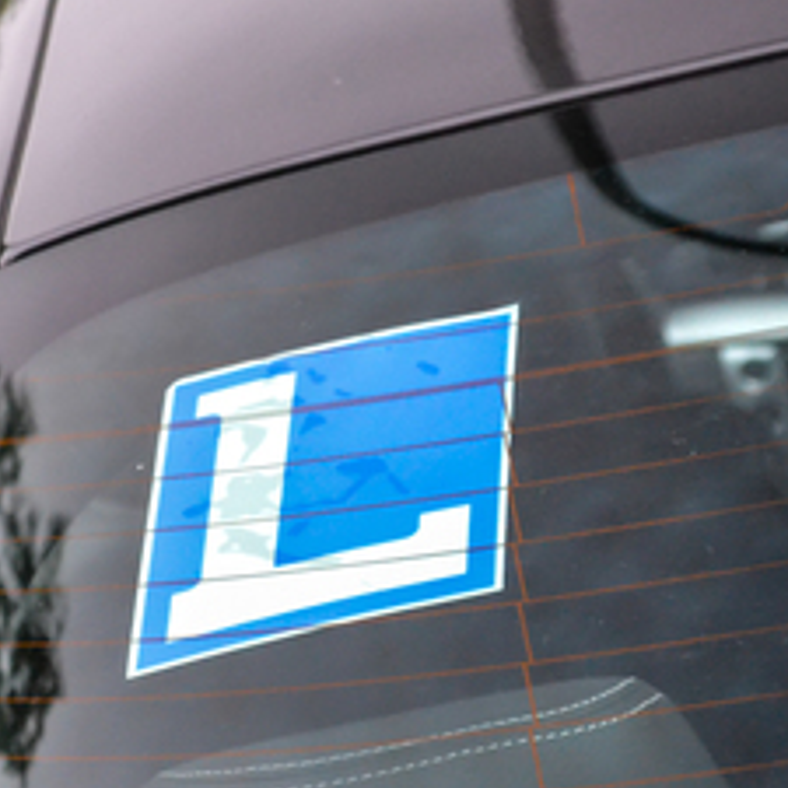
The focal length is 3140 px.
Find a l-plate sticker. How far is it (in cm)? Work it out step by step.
Position in the image: (327, 488)
Opposite edges: (134, 611), (516, 362)
Apparent size = √((516 − 134)² + (611 − 362)²) = 456 px
Physical size ≈ 20.3 cm
Depth = focal length × physical size / apparent size = 3140 × 20.3 / 456 = 139.8 cm
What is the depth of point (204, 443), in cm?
142.4
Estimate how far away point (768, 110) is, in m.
1.431
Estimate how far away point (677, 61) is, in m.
1.450
